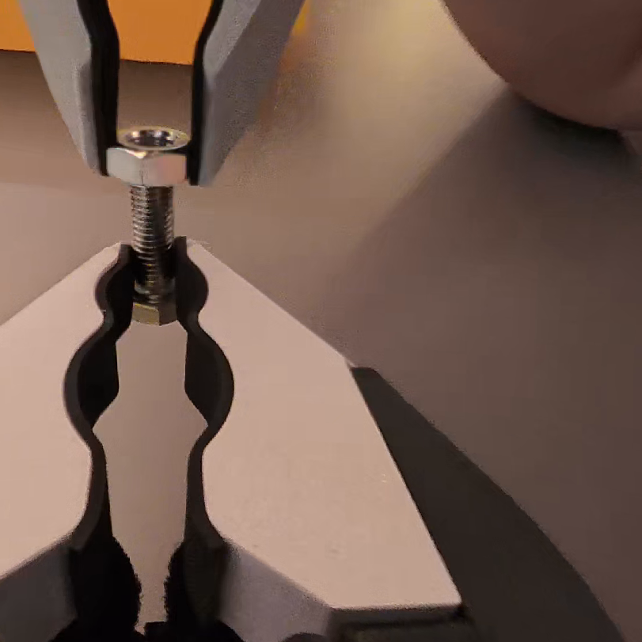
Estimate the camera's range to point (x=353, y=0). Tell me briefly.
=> That's 43.4 centimetres.
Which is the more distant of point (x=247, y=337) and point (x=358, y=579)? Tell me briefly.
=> Point (x=247, y=337).
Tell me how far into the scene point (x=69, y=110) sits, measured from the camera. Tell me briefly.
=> Its depth is about 11.7 centimetres.
